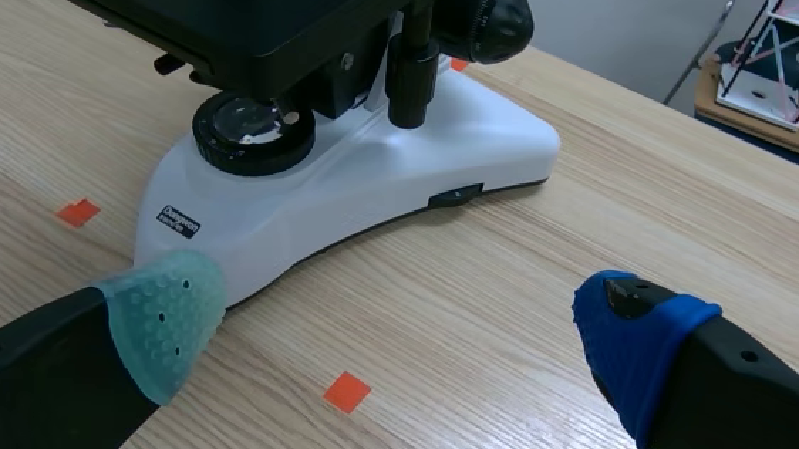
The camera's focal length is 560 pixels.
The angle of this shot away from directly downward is 41 deg.
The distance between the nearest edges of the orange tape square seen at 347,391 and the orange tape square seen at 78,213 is 196 mm.
